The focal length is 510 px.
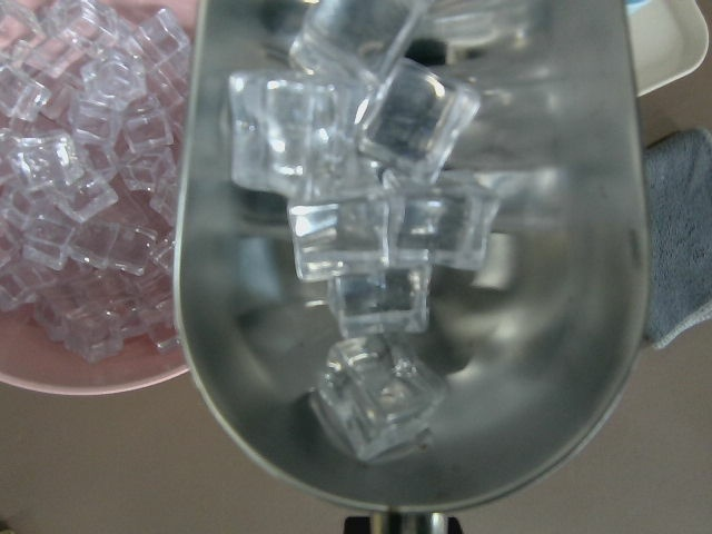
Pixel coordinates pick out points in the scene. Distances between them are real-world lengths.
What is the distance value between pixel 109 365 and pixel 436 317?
18.9 cm

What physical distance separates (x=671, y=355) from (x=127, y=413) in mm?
366

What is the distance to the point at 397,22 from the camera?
0.411 ft

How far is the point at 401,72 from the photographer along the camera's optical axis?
0.413 ft

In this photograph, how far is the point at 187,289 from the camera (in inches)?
4.75

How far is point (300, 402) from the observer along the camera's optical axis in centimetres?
12.6

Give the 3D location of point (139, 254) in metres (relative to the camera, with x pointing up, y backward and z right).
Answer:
(0.006, -0.281, -0.119)

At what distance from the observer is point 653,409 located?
14.03 inches

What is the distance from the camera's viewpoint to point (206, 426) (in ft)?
1.045

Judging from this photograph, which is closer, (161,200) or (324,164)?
(324,164)

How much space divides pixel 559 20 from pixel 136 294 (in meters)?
0.245

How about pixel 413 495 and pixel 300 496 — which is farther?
pixel 300 496

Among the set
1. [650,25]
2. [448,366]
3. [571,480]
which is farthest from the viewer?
[650,25]

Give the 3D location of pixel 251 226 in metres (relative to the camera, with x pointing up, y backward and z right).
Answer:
(0.010, -0.136, -0.028)

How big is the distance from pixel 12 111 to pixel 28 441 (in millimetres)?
189

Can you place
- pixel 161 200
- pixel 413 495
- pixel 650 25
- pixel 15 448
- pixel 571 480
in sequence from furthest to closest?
pixel 650 25
pixel 571 480
pixel 15 448
pixel 161 200
pixel 413 495

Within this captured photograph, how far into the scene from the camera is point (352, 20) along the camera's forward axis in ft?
0.405

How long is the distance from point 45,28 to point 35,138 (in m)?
0.056

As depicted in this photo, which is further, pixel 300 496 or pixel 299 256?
pixel 300 496

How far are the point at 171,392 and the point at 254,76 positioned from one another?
0.809 feet

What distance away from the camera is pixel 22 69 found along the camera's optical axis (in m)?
0.260

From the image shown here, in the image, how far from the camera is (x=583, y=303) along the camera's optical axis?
0.127 meters

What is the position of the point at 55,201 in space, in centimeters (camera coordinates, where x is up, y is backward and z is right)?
(3.2, -26.1, -15.4)
